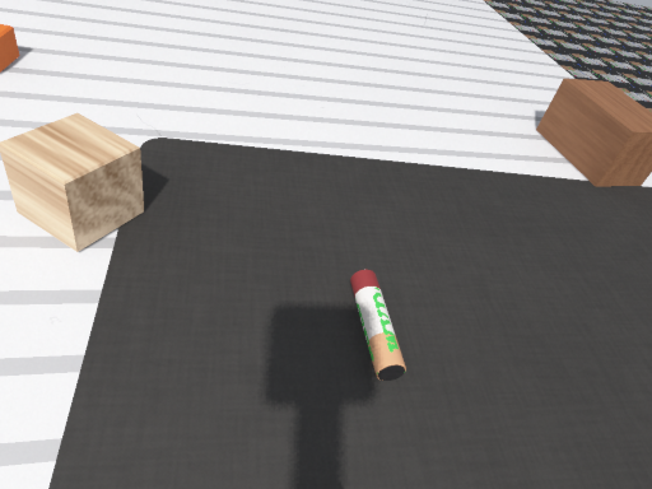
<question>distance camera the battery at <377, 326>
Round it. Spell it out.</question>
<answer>eighteen centimetres</answer>
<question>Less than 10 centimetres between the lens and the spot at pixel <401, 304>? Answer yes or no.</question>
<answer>no</answer>
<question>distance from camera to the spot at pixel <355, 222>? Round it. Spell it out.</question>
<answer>twenty-three centimetres</answer>
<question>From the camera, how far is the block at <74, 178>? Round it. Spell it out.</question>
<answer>seventeen centimetres</answer>
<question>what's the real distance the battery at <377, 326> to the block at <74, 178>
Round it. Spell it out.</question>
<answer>twelve centimetres</answer>
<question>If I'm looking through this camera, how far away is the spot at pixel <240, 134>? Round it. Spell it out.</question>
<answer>twenty-seven centimetres</answer>
